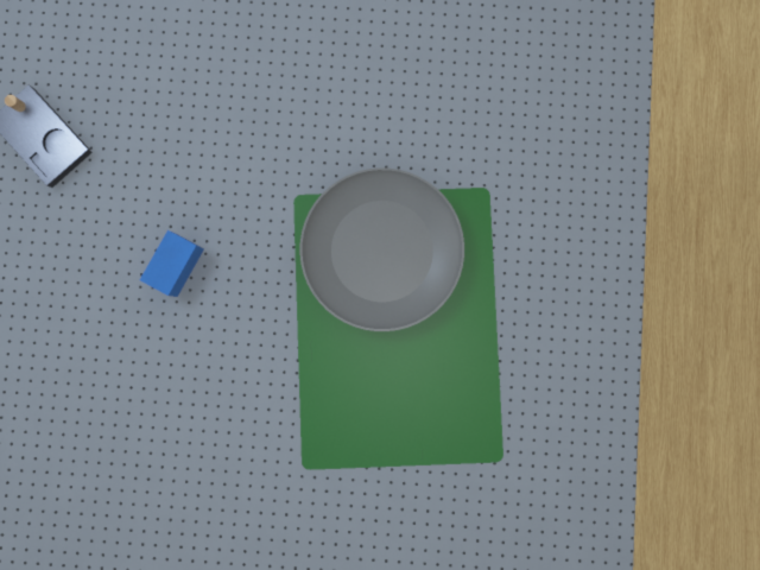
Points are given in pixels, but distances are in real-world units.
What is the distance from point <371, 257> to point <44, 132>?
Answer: 0.45 m.
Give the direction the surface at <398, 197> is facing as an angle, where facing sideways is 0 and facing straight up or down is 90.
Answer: 67 deg.
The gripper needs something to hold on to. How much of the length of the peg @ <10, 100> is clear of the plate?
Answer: 0.02 m.
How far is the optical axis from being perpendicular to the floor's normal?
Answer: 86 deg.
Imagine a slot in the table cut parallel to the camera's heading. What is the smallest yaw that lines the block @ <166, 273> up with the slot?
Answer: 30 deg.
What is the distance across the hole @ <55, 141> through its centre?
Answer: 0.03 m.
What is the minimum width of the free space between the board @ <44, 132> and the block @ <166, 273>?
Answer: 0.16 m.
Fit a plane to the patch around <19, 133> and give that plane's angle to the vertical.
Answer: 90 deg.
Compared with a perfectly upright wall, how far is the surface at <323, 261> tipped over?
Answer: 64 deg.
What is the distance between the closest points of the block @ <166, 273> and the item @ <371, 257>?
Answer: 0.13 m.
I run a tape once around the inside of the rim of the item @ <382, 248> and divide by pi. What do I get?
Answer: 0.20 m.
